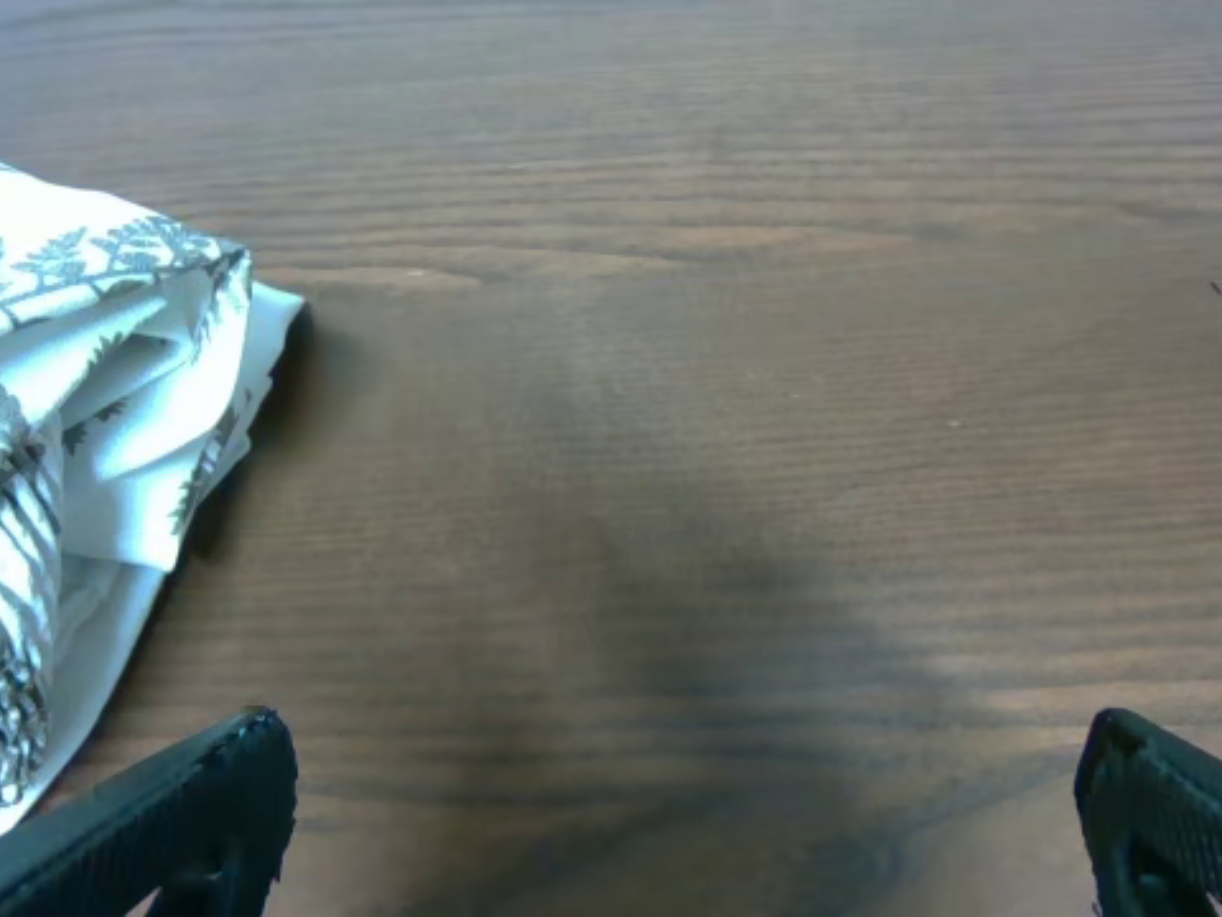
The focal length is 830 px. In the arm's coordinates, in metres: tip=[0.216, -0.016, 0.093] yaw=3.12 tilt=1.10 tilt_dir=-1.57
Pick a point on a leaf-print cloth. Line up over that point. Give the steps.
Leaf-print cloth: at (70, 329)
Where the gripper would land: (678, 901)
Offset right in the image ≈ -0.118 m
Offset up in the image ≈ 0.084 m
Image right, in the arm's axes = (cos(yaw), sin(yaw)) = (cos(3.12), sin(3.12)) = (-1.000, 0.022)
Image up, in the arm's axes = (-sin(yaw), cos(yaw)) = (-0.022, -1.000)
Move = offset right × image right + offset up × image up = -0.118 × (-1.000, 0.022) + 0.084 × (-0.022, -1.000) = (0.116, -0.087) m
New position = tip + move = (0.216, -0.016) + (0.116, -0.087) = (0.332, -0.103) m
Length of the move = √(0.116² + (-0.087)²) = 0.145 m
Lined up before the move (within 0.02 m)? 0.145 ≥ 0.02, so no
